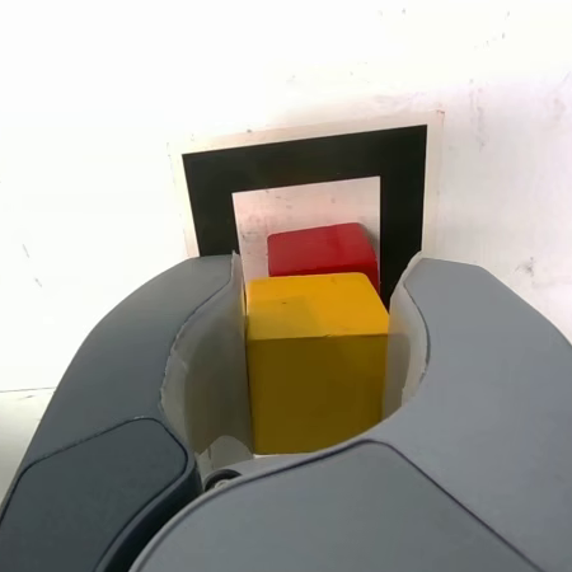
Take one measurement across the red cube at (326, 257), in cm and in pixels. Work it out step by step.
True size ≈ 4.1 cm
Opposite edges: (268, 257), (376, 257)
Apparent size = 376 - 268 = 108 px
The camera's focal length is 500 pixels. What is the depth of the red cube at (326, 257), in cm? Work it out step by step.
Depth = focal length · true size / apparent size = 500 · 4.1 / 108 = 19.0 cm
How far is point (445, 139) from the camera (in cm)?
19.5
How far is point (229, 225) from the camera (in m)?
0.214
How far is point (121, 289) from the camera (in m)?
0.231
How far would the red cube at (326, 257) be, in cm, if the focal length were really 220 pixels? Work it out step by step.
Depth = focal length · true size / apparent size = 220 · 4.1 / 108 = 8.4 cm
